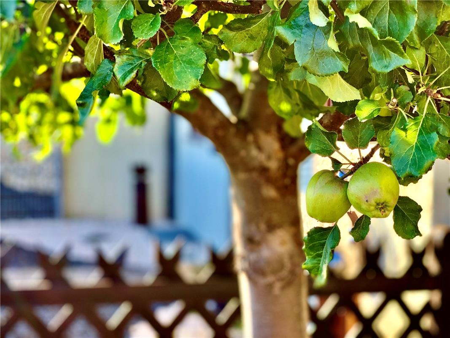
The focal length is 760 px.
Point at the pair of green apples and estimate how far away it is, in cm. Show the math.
Pixel: (354, 192)
Edges: (307, 200), (398, 186)
Apparent size = √((398 - 307)² + (200 - 186)²) = 92 px
Physical size ≈ 11.7 cm
Depth = focal length × physical size / apparent size = 760 × 11.7 / 92 = 96.7 cm
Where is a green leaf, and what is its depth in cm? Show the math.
Pixel: (375, 47)
Edges: (341, 26), (403, 64)
Apparent size = √((403 - 341)² + (64 - 26)²) = 73 px
Physical size ≈ 8.5 cm
Depth = focal length × physical size / apparent size = 760 × 8.5 / 73 = 88.5 cm
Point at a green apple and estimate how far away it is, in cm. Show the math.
Pixel: (373, 190)
Edges: (371, 162), (376, 217)
Apparent size = √((376 - 371)² + (217 - 162)²) = 55 px
Physical size ≈ 7.0 cm
Depth = focal length × physical size / apparent size = 760 × 7.0 / 55 = 96.7 cm
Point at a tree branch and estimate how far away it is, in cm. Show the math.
Pixel: (198, 119)
Edges: (55, 8), (226, 133)
Apparent size = √((226 - 55)² + (133 - 8)²) = 212 px
Physical size ≈ 44.7 cm
Depth = focal length × physical size / apparent size = 760 × 44.7 / 212 = 160.2 cm
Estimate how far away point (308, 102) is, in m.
1.215
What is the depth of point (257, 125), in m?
1.683
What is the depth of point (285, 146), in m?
1.671
